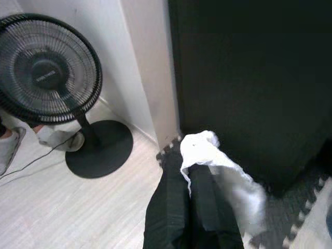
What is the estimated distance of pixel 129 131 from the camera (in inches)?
40.08

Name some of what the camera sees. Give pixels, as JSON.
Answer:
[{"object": "crumpled white tissue", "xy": [218, 181]}]

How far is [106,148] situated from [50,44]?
0.500 m

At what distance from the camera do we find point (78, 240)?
0.785 m

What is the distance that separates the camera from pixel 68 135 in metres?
1.003

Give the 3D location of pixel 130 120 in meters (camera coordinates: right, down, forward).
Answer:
(-0.168, -0.015, 0.977)

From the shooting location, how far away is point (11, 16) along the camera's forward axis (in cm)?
56.1

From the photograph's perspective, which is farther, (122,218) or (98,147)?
(98,147)

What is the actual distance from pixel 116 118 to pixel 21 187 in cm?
51.9

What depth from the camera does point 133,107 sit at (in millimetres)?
837

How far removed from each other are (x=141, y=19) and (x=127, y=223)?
2.277ft

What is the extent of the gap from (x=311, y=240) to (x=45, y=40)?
1.038 metres

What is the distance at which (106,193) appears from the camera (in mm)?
874

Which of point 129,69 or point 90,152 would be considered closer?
point 129,69

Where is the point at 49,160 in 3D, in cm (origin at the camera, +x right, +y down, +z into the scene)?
(-56.3, 17.7, 101.0)

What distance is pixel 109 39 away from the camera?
0.620 metres

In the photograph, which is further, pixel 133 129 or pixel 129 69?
pixel 133 129

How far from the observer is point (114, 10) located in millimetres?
511
